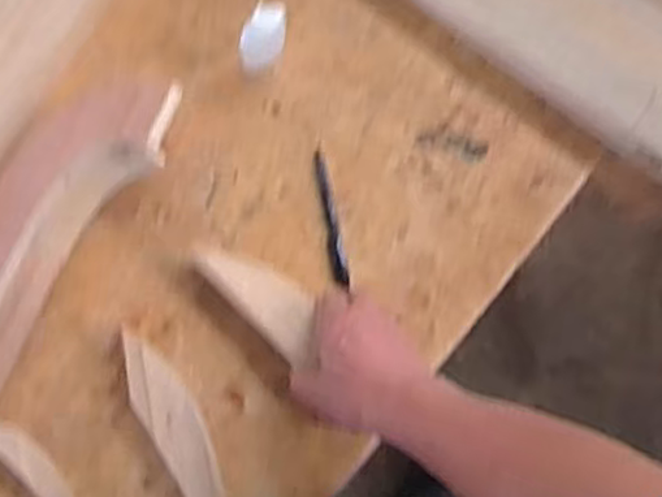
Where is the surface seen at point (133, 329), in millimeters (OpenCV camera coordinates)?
(-172, 71, 750)

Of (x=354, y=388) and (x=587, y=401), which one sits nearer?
(x=354, y=388)

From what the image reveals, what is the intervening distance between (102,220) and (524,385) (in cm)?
96.2

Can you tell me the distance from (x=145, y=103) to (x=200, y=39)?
0.14 meters

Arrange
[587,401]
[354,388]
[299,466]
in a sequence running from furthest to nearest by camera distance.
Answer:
[587,401] > [299,466] > [354,388]

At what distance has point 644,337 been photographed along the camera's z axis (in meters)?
1.54

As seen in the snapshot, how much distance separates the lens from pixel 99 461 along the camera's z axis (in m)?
0.73

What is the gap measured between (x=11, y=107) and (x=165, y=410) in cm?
31.3

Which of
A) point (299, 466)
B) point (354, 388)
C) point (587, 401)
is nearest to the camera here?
point (354, 388)

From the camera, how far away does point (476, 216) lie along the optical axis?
77.9cm

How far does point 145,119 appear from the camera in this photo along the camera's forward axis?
2.306 feet

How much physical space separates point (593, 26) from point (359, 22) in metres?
0.21

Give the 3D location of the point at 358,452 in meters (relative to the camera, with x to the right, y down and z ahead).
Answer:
(0.023, 0.171, 0.729)

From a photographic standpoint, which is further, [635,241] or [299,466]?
[635,241]

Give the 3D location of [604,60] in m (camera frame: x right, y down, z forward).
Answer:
(0.234, -0.162, 0.759)

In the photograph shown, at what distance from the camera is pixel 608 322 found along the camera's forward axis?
153.4 centimetres

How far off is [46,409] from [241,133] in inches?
11.79

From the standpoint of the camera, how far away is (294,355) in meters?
0.72

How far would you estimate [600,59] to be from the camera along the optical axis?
75.9 cm

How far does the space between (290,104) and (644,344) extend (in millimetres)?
984

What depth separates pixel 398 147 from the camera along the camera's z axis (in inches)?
31.11

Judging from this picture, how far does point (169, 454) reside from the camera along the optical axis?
691 mm

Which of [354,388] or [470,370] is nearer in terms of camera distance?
[354,388]
